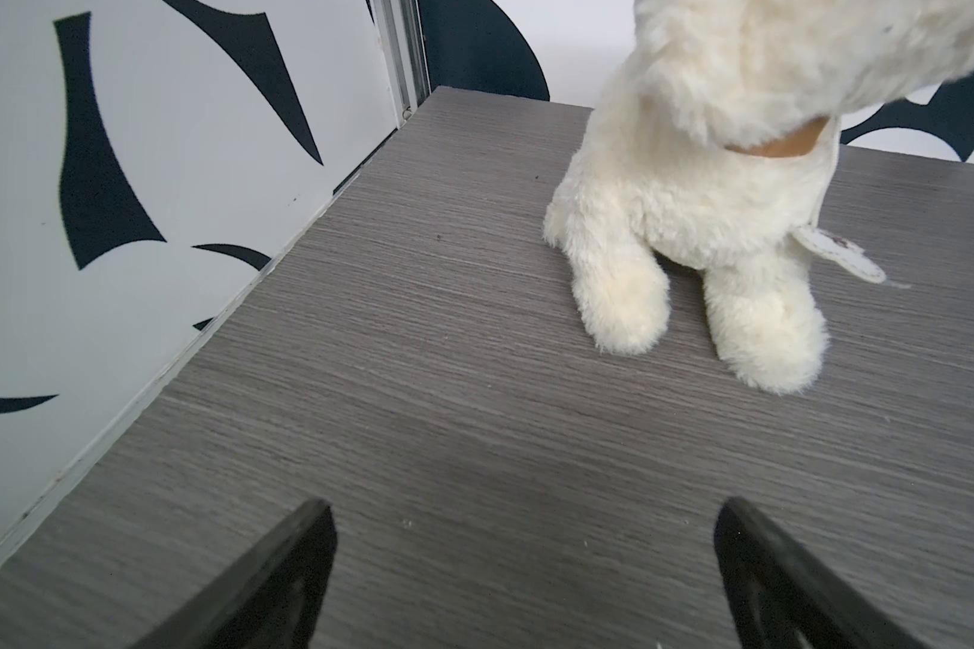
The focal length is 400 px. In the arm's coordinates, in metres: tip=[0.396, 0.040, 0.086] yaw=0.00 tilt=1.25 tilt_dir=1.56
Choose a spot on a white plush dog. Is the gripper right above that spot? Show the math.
White plush dog: at (783, 38)
Spot straight below the gripper: (514, 591)
Gap right in the image ~ 0.061 m
Gap up in the image ~ 0.074 m
Image right, in the arm's axes = (cos(yaw), sin(yaw)) = (cos(0.00), sin(0.00)) = (1.000, 0.000)
Image up, in the arm's axes = (-sin(yaw), cos(yaw)) = (0.000, 1.000)
Move = gap right * image right + gap up * image up = 0.061 * (1.000, 0.000) + 0.074 * (0.000, 1.000) = (0.061, 0.074) m
Goal = tip + move = (0.396, 0.040) + (0.061, 0.074) = (0.457, 0.114) m
Distance to move = sqrt(0.061**2 + 0.074**2) = 0.096 m
Lined up (within 0.02 m)? 0.096 >= 0.02, so no
